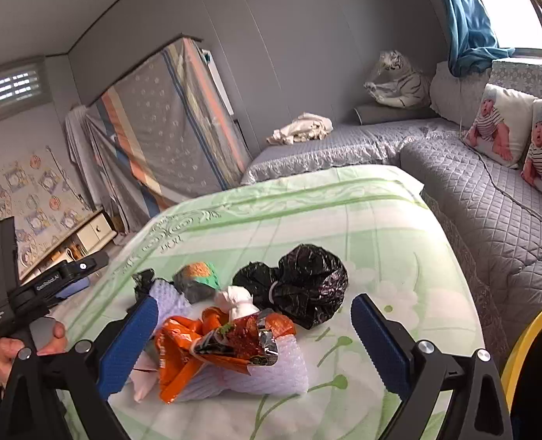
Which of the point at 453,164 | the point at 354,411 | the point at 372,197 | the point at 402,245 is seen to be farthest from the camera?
the point at 453,164

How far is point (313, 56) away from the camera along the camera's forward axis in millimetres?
1793

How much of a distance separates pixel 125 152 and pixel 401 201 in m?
2.49

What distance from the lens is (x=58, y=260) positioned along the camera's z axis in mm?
1871

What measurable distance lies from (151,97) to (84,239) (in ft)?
5.97

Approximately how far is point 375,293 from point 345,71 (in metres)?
2.19

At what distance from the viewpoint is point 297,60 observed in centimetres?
184.4

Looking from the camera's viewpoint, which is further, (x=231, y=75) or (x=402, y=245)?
(x=231, y=75)

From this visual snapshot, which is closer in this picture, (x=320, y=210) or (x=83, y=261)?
(x=83, y=261)

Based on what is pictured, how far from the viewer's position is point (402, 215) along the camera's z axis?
35.1 cm

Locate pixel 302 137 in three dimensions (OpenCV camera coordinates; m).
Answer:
(0.237, -0.614, 1.717)

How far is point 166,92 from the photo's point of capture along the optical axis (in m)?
1.70

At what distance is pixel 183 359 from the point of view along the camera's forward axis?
0.614 feet

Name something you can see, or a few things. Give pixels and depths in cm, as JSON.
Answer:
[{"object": "black bag", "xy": [309, 284], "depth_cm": 24.0}, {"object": "small green-and-orange packet", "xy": [197, 278], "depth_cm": 32.0}, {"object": "tissue wad", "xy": [236, 302], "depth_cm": 25.1}, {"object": "orange wrapper", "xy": [217, 343], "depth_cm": 17.0}]

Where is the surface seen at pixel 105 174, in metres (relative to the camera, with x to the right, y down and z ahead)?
(-1.885, -0.539, 2.256)

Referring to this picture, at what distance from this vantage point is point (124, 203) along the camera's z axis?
2.41 meters

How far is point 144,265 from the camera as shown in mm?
475

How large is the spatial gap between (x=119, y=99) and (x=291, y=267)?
96.83 inches
